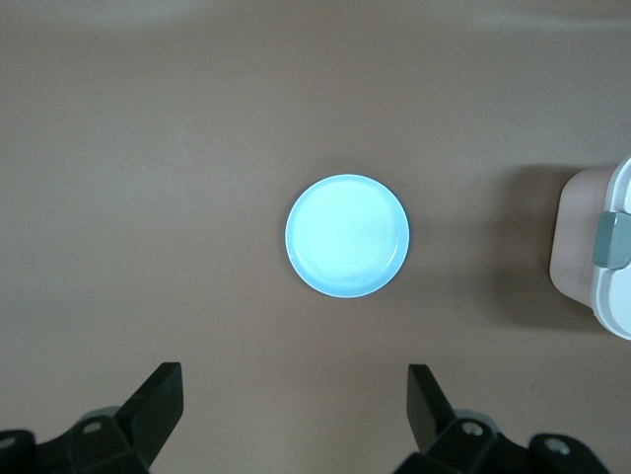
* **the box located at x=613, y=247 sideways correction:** Right 348 mm
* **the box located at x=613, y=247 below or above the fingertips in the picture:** Above
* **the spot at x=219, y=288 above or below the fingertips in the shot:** Above
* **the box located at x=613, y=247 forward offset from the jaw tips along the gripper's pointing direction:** 273 mm
